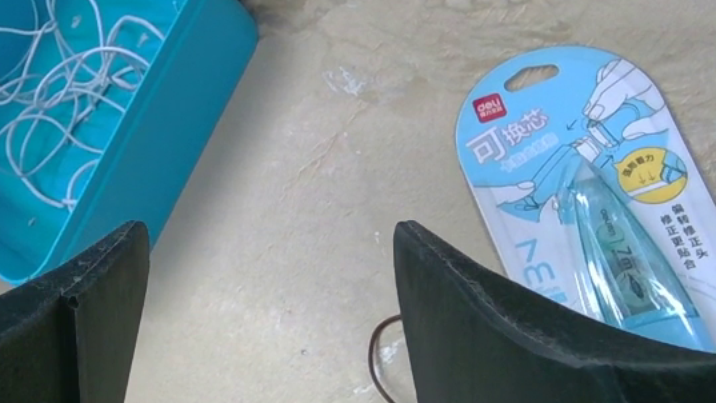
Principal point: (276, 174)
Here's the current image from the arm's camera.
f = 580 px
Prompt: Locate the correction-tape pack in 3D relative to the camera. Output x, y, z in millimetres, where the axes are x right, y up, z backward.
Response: (118, -11, -206)

